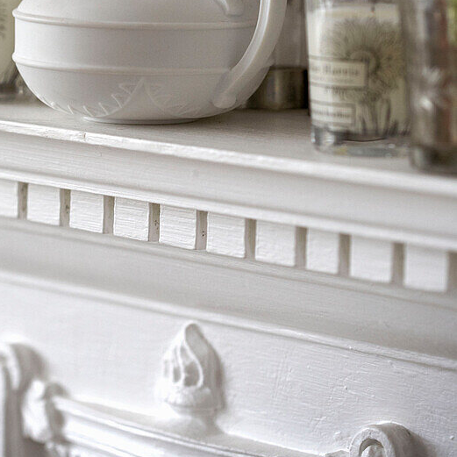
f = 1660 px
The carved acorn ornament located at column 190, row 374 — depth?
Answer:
120.8 cm
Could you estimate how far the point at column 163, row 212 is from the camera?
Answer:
110.6 cm
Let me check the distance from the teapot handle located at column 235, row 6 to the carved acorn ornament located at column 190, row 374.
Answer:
29.7 cm
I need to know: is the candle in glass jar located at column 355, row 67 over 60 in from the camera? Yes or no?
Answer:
no
